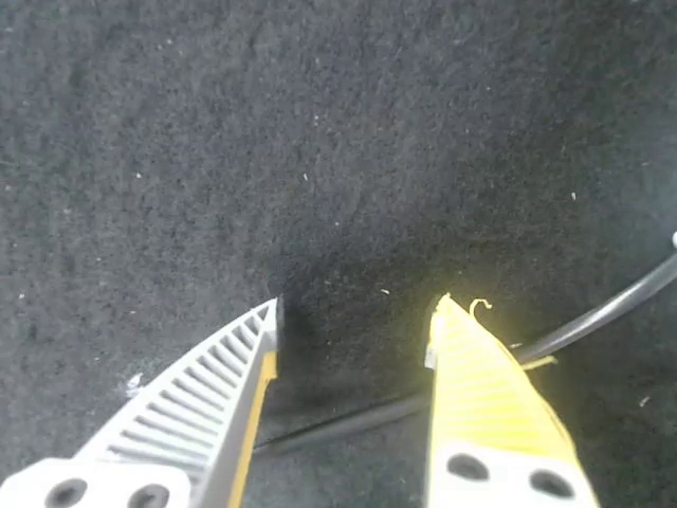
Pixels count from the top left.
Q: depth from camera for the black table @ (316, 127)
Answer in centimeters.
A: The black table @ (316, 127) sits about 11.8 centimeters away.
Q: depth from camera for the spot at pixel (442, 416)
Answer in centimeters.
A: The spot at pixel (442, 416) sits about 8.4 centimeters away.
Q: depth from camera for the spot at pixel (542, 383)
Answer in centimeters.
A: The spot at pixel (542, 383) sits about 12.9 centimeters away.
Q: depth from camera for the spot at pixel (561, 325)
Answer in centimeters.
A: The spot at pixel (561, 325) sits about 12.6 centimeters away.
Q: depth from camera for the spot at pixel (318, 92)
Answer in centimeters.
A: The spot at pixel (318, 92) sits about 11.7 centimeters away.
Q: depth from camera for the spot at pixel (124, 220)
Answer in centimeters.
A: The spot at pixel (124, 220) sits about 12.1 centimeters away.
